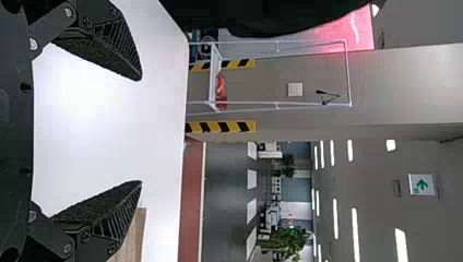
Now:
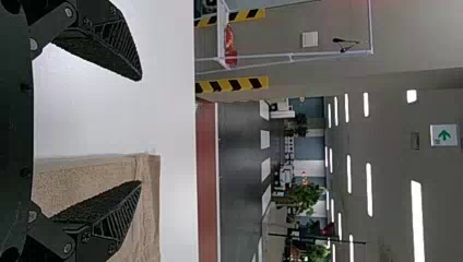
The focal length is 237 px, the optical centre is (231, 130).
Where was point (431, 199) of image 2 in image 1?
[416, 249]
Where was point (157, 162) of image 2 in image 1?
[143, 214]
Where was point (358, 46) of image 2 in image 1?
[338, 99]
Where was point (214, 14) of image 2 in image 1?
[208, 61]
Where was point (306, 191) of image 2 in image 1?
[292, 235]
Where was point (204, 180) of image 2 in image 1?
[187, 221]
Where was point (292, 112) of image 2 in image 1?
[279, 153]
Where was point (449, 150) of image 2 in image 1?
[427, 199]
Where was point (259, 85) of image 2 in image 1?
[246, 129]
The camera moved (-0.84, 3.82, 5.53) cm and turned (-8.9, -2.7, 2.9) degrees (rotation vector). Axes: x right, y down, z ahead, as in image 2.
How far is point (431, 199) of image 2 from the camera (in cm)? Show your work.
Same point in image 1: (416, 249)
Lens distortion: small
Corrected for the turn = (416, 249) rotated by (8.9, 2.7, -2.9) degrees = (427, 200)
Disparity in x = 427 − 431 = -4 px, too small to triangulate
Estimated depth ≈ 306.1 cm
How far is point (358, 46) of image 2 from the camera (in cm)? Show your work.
Same point in image 1: (338, 99)
Lens distortion: small
Corrected for the turn = (338, 99) rotated by (8.9, 2.7, -2.9) degrees = (353, 53)
Disparity in y = 53 − 46 = 7 px, too small to triangulate
Estimated depth ≈ 187.5 cm
